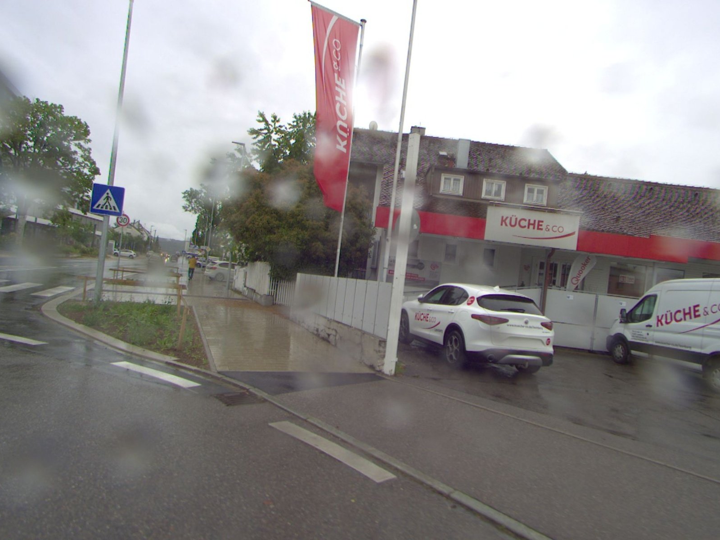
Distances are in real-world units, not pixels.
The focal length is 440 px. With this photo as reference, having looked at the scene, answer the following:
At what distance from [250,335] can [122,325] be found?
265cm

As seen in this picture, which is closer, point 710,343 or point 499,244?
point 710,343

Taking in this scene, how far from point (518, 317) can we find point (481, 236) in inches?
228

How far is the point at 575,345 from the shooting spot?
549 inches

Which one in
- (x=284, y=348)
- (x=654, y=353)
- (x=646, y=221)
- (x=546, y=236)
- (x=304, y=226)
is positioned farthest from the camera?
(x=646, y=221)

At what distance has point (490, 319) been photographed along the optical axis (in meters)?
8.04

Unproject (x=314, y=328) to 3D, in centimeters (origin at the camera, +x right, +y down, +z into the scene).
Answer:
(-111, 137, 1074)

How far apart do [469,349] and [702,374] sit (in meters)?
5.95

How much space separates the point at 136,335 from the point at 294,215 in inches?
337

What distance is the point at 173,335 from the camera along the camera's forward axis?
852 cm

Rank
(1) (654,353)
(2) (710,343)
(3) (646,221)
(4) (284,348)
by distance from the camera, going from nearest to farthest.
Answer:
1. (4) (284,348)
2. (2) (710,343)
3. (1) (654,353)
4. (3) (646,221)

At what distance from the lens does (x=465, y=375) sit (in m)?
8.11

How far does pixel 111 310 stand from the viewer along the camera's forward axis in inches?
443

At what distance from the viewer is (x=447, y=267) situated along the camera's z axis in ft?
54.6

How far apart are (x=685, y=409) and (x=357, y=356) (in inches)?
221

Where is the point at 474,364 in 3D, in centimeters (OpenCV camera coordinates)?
(240, 191, 924)

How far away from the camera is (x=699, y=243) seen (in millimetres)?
15405

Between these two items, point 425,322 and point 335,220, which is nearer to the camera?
point 425,322

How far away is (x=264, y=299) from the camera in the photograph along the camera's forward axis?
16814 millimetres

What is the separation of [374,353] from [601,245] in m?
9.38

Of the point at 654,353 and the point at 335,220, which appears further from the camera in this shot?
the point at 335,220

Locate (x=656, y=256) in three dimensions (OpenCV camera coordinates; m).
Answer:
(8.94, -0.39, 13.29)

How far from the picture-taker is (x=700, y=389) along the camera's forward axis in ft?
32.0
